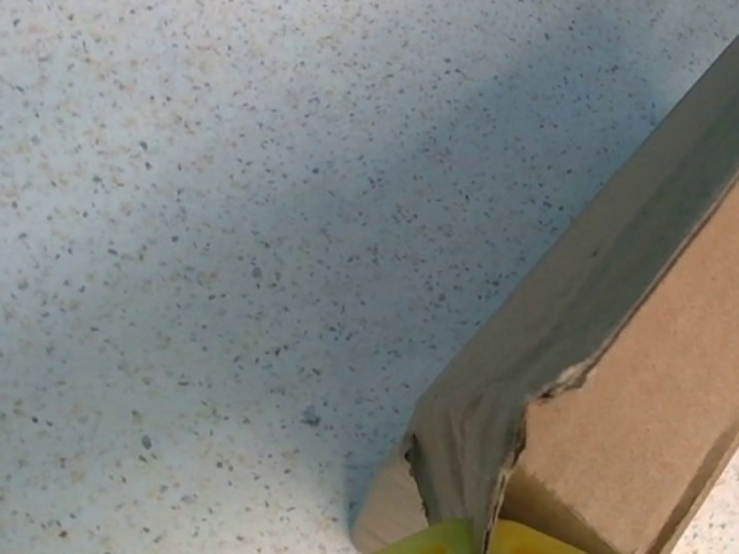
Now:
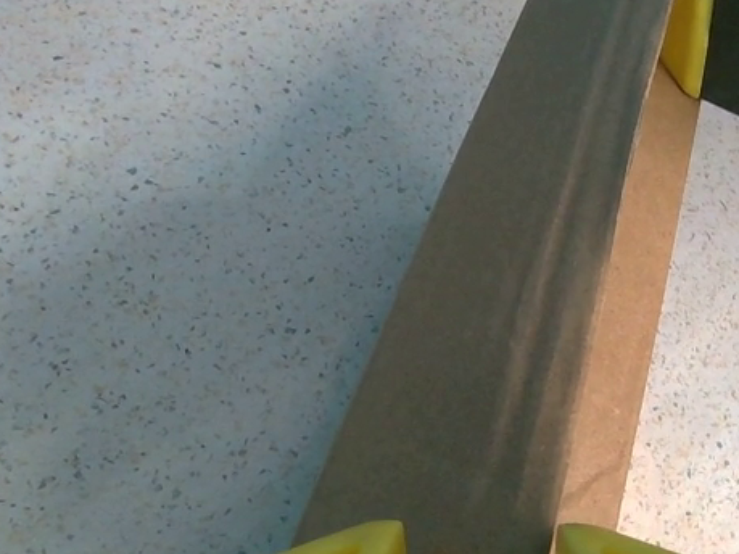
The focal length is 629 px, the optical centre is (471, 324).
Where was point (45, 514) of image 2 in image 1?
[348, 281]
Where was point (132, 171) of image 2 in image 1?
[447, 60]
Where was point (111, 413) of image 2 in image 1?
[405, 224]
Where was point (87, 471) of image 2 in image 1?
[381, 260]
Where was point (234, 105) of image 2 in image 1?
[529, 30]
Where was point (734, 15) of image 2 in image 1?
moved
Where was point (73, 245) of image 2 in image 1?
[397, 101]
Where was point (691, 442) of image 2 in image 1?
out of view
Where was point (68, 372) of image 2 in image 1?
[380, 188]
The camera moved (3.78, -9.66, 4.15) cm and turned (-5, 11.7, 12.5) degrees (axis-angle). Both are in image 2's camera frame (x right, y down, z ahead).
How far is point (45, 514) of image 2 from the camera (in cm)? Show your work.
In image 1: (348, 281)
Lens distortion: small
Without the rotation = (348, 281) rotated by (5, -11.7, -12.5) degrees = (193, 266)
Disparity in y = 266 - 514 = -248 px
Pixels from centre = 266 - 324 = -58 px
Depth = (focal length * move down - pixels from centre * move ahead) / disparity = (629 * (-9.66) - (-58) * 4.15) / (-248) = (-6076.14 - (-240.7)) / (-248) = -5835.44 / (-248) = 23.5 cm
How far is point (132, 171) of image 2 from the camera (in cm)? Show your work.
In image 1: (447, 60)
Lens distortion: small
Without the rotation = (447, 60) rotated by (5, -11.7, -12.5) degrees = (244, 8)
Disparity in y = 8 - 171 = -163 px
Pixels from centre = 8 - 324 = -316 px
Depth = (focal length * move down - pixels from centre * move ahead) / disparity = (629 * (-9.66) - (-316) * 4.15) / (-163) = (-6076.14 - (-1311.4)) / (-163) = -4764.74 / (-163) = 29.2 cm
